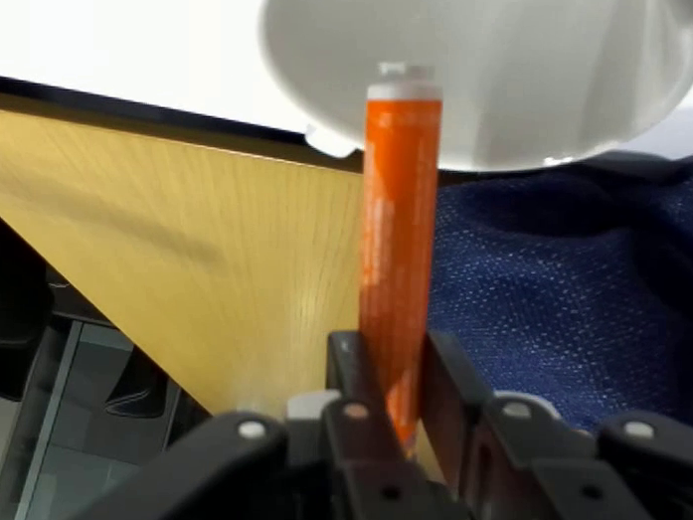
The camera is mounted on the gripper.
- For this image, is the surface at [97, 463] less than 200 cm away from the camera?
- no
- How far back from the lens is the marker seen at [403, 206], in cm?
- about 15.1 cm
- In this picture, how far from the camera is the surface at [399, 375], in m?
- about 0.159 m
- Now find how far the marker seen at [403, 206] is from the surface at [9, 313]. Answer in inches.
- about 38.5 in
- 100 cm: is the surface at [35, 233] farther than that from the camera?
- no
